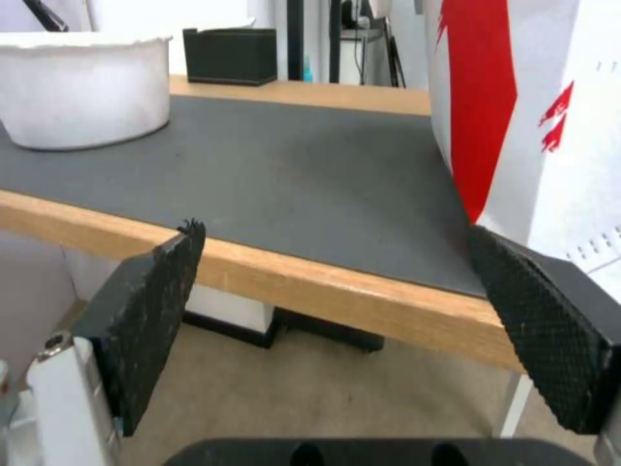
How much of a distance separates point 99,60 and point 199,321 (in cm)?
107.9

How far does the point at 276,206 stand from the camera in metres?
0.293

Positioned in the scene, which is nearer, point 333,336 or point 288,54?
point 288,54

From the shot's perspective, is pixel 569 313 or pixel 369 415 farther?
pixel 369 415

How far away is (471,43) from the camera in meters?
0.195

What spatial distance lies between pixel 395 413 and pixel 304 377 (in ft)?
1.063

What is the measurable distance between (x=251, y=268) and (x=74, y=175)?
0.809 ft

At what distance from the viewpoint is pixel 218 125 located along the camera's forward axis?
0.491 metres

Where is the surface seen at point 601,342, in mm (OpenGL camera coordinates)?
(66, -19, -72)

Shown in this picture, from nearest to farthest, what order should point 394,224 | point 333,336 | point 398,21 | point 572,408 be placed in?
1. point 572,408
2. point 394,224
3. point 333,336
4. point 398,21

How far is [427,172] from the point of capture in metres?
0.355

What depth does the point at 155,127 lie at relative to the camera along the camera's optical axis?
456 mm

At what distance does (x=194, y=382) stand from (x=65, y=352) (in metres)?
1.185

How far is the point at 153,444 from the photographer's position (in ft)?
3.180

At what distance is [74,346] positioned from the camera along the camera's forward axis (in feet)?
0.233

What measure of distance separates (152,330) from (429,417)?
110.2 centimetres

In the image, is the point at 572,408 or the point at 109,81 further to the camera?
the point at 109,81

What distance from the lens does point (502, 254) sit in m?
0.105

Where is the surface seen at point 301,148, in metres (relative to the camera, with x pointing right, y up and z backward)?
(-0.014, 0.079, -0.405)

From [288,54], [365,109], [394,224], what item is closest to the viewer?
[394,224]

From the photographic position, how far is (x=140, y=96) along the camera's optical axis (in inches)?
16.14

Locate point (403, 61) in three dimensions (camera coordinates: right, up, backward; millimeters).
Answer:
(793, 1095, -2724)

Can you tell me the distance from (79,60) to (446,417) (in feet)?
3.710
